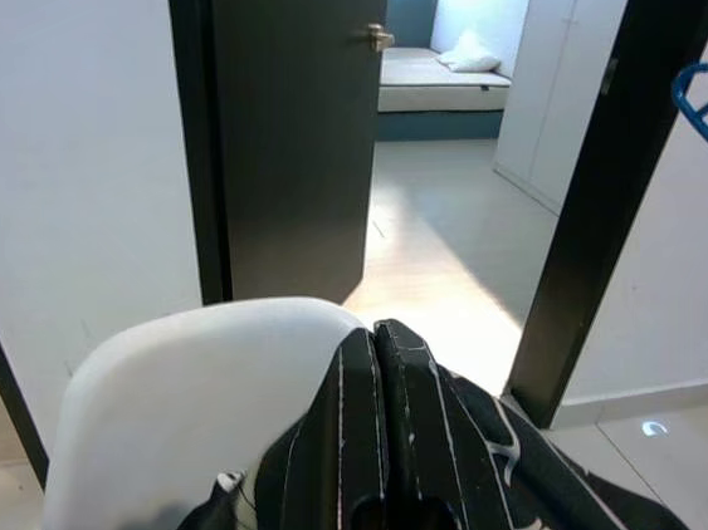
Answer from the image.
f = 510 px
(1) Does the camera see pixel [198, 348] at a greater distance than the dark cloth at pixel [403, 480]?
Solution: yes
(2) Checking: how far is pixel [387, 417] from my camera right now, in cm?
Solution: roughly 8 centimetres
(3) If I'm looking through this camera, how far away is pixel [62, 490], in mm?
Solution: roughly 346 millimetres
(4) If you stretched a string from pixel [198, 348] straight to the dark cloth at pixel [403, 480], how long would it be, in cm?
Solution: roughly 35 centimetres
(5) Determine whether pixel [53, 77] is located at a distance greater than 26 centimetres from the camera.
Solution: yes
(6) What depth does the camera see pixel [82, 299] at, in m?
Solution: roughly 0.78 metres
